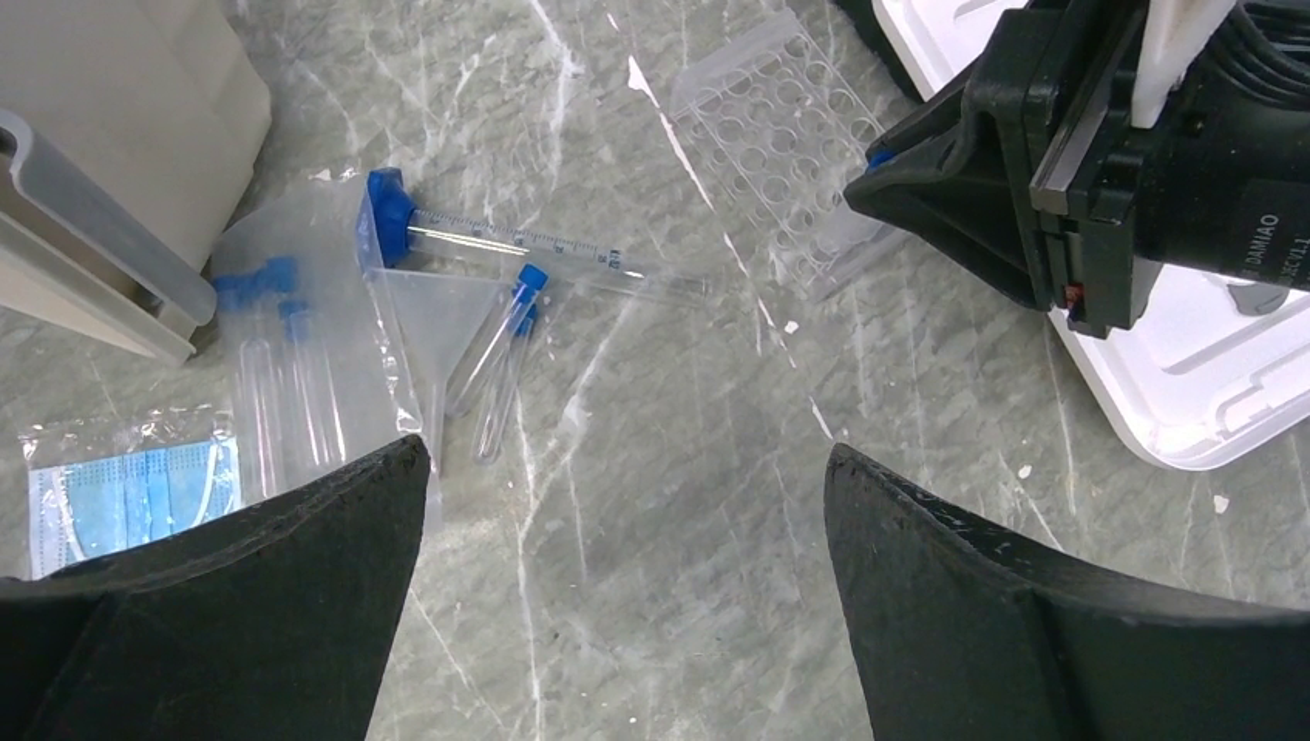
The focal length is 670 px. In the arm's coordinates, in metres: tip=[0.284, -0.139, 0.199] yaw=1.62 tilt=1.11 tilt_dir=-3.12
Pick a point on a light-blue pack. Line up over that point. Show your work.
Light-blue pack: pixel (132, 502)
Spot straight below the gripper: (617, 492)
Error right in the image ≈ -0.233 m
Error up in the image ≈ -0.010 m
Image right, in the arm's axes = (cos(yaw), sin(yaw)) = (cos(1.62), sin(1.62)) = (-0.049, 0.999)
Image up, in the arm's axes = (-sin(yaw), cos(yaw)) = (-0.999, -0.049)
Move = error right × image right + error up × image up = -0.233 × (-0.049, 0.999) + (-0.010) × (-0.999, -0.049) = (0.021, -0.232) m
Goal = tip + move = (0.284, -0.139) + (0.021, -0.232) = (0.305, -0.371) m
Distance to move = √(0.021² + (-0.232)²) = 0.233 m
Lined up to begin with (within 0.02 m)? 0.233 ≥ 0.02, so no
